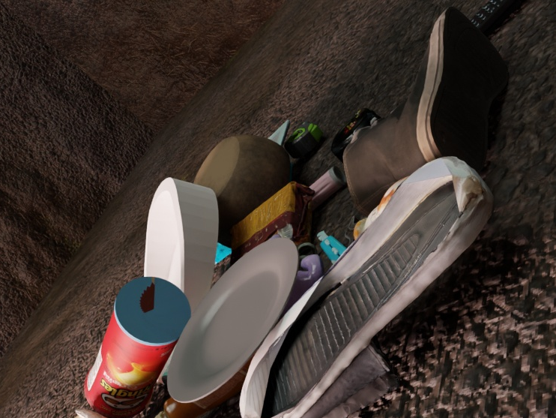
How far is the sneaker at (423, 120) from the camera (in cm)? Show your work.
Opposite edges: (487, 38), (362, 214)
Real size parallel to the image plane: about 20.8 cm
Apparent size = sqrt((487 - 362)^2 + (214 - 38)^2) = 216 px
Focal length: about 690 px
Distance = focal length * real size / apparent size = 690 * 20.8 / 216 = 66.4 cm
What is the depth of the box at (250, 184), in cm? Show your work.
Opposite edges: (288, 121), (220, 243)
Real size parallel to the image plane: about 21.4 cm
Apparent size = sqrt((288 - 220)^2 + (243 - 121)^2) = 140 px
Distance = focal length * real size / apparent size = 690 * 21.4 / 140 = 105.5 cm
